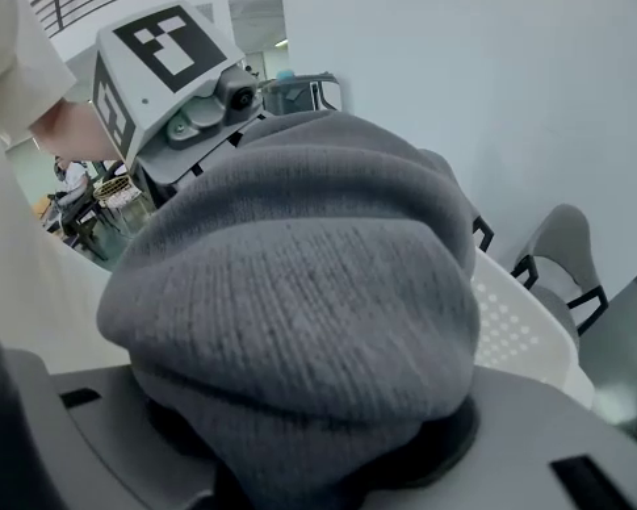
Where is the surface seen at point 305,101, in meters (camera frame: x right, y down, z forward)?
(-0.105, -1.313, 1.431)

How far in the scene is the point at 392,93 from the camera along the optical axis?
47.47 inches

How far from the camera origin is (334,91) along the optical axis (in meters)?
1.49

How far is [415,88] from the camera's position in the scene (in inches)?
40.41

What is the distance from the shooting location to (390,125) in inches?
54.40

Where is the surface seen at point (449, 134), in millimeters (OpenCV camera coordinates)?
(844, -756, 1009)

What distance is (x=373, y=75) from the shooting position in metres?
1.24

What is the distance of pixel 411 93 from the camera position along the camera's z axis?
107.5 cm

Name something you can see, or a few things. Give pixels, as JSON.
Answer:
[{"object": "knit", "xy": [314, 306]}]

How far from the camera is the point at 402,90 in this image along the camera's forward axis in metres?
1.12

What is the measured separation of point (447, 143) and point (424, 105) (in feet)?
1.00

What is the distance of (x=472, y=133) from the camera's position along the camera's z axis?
880mm

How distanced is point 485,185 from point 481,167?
113 millimetres
